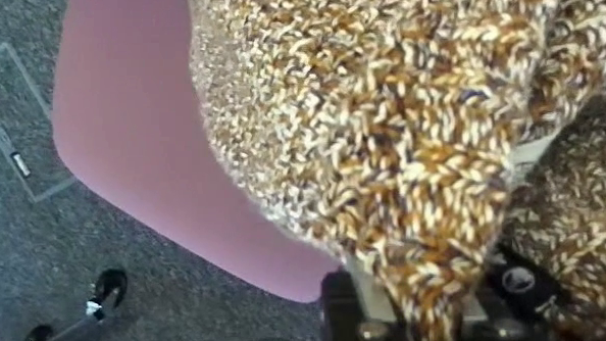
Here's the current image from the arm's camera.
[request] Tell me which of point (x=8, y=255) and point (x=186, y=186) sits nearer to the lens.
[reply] point (x=186, y=186)
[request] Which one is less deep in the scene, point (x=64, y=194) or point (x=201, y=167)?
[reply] point (x=201, y=167)
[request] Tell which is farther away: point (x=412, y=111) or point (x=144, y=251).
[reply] point (x=144, y=251)
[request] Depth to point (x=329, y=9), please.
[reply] ~7.3in
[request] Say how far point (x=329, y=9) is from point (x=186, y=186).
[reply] ~28.5in
